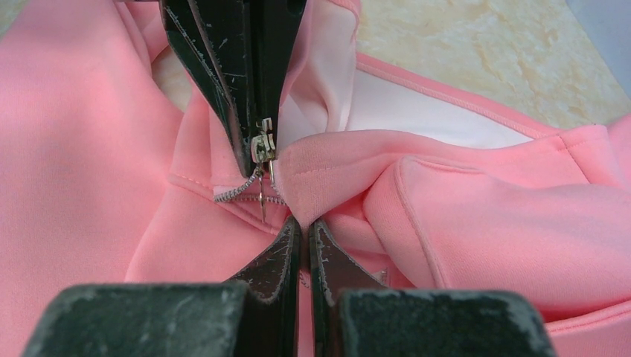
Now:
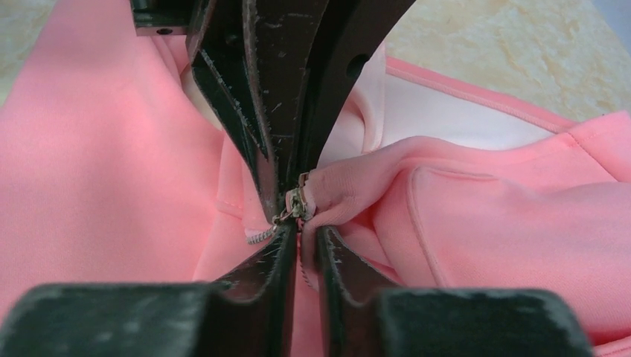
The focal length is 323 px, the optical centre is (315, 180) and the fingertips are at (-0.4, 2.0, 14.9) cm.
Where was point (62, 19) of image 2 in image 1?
[41, 3]
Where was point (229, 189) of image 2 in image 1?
[180, 162]
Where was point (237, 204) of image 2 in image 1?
[187, 176]
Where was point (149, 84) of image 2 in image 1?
[118, 66]
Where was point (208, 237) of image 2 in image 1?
[158, 209]
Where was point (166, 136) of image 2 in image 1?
[129, 115]
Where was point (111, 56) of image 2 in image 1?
[84, 38]
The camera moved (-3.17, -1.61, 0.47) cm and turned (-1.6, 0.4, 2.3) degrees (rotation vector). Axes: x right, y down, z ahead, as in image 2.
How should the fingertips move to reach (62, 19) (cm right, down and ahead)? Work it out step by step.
In image 1: (41, 3)
Lens distortion: small
Corrected for the turn = (41, 3) rotated by (1.6, -0.4, -2.3) degrees = (26, 1)
Shift in x = 26 - 62 = -36 px
Pixels from centre = 26 - 315 = -289 px
Depth = (focal length × move right - pixels from centre × move ahead) / shift = (323 × (-3.17) - (-289) × 0.47) / (-36) = (-1023.91 - (-135.83)) / (-36) = -888.08 / (-36) = 24.7 cm
Right of the camera ≈ -19.7 cm
Down from the camera ≈ -12.6 cm
Offset = (right, down, depth) - fingertips = (-19.7, -12.6, 24.7) - (-0.4, 2.0, 14.9) = (-19.3, -14.6, 9.8) cm
Is that point where the fingertips would close? no
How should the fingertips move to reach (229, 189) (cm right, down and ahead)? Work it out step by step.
In image 1: (180, 162)
Lens distortion: small
Corrected for the turn = (180, 162) rotated by (1.6, -0.4, -2.3) degrees = (176, 158)
Shift in x = 176 - 229 = -53 px
Pixels from centre = 176 - 315 = -139 px
Depth = (focal length × move right - pixels from centre × move ahead) / shift = (323 × (-3.17) - (-139) × 0.47) / (-53) = (-1023.91 - (-65.33)) / (-53) = -958.58 / (-53) = 18.1 cm
Right of the camera = (x - centre x) × depth / focal length = (229 - 315) × 18.1 / 323 = -4.8 cm
Down from the camera = (y - centre y) × depth / focal length = (189 - 180) × 18.1 / 323 = 0.5 cm
Offset = (right, down, depth) - fingertips = (-4.8, 0.5, 18.1) - (-0.4, 2.0, 14.9) = (-4.4, -1.5, 3.2) cm
Is that point where the fingertips would close? no
